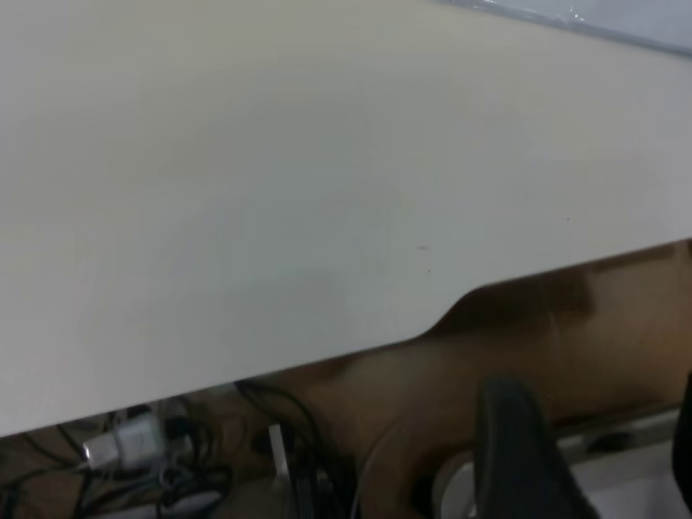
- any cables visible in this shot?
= Yes, some dark ones
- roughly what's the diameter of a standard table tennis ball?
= 40 mm
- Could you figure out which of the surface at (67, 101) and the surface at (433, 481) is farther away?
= surface at (433, 481)
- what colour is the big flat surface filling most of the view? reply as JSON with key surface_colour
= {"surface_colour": "white"}
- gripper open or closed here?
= Looks open
